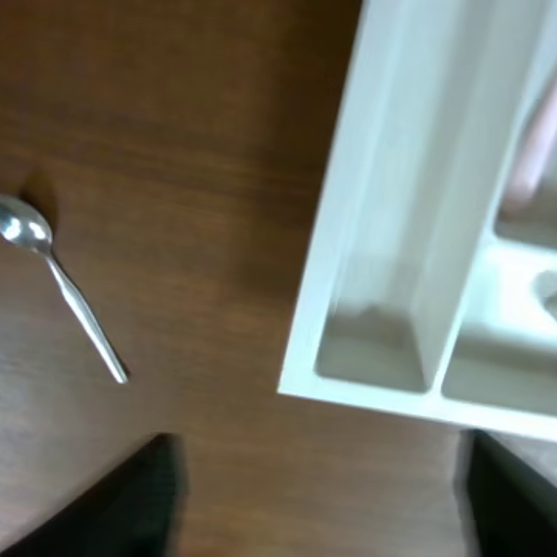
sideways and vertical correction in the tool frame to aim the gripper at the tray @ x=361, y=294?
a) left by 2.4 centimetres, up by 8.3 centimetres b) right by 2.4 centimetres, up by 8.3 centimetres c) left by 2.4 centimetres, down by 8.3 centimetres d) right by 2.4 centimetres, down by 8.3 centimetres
d
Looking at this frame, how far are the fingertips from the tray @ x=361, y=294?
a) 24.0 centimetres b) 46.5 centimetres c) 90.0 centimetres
a
